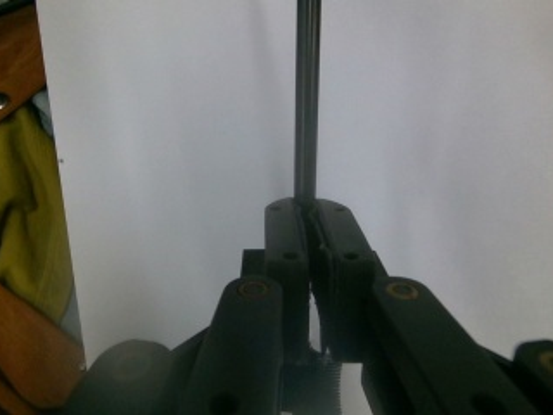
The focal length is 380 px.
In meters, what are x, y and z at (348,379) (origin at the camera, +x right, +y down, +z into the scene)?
(0.034, 0.081, 0.176)

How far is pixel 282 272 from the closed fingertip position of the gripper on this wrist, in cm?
3.7

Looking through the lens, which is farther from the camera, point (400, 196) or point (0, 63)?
point (0, 63)

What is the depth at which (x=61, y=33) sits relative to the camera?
0.199m

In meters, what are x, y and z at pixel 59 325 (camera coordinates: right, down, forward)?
(-0.156, 0.085, 0.266)

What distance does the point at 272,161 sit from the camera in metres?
0.182

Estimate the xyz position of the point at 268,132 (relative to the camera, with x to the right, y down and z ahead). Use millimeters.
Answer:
(-4, -37, 182)

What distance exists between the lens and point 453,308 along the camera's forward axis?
170mm

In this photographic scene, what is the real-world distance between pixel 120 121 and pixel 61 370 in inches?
7.80

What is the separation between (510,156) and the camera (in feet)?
0.546

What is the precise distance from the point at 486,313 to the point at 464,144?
3.00 inches

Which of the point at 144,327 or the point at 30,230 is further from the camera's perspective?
the point at 30,230

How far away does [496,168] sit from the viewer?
167mm

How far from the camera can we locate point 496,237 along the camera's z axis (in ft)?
0.548

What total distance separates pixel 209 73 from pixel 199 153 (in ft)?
0.131

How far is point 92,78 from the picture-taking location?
196 millimetres

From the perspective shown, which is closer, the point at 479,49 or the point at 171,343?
the point at 479,49

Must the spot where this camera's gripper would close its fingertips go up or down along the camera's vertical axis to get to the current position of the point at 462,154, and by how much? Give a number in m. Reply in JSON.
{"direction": "up", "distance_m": 0.032}

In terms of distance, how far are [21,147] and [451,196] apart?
28.6 cm

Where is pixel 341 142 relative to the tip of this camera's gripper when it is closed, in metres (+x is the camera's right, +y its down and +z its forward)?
(0.023, -0.039, 0.065)

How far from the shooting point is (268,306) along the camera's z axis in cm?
6.5

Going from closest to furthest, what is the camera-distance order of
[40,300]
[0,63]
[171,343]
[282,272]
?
[282,272], [171,343], [40,300], [0,63]

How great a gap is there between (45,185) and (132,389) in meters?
0.270

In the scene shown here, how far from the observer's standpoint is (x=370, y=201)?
17.5 cm

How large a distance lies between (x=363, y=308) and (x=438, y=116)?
0.127 meters

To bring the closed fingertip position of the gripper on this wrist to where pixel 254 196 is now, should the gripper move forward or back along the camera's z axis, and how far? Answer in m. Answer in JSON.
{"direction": "forward", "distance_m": 0.071}

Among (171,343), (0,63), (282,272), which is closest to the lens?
(282,272)
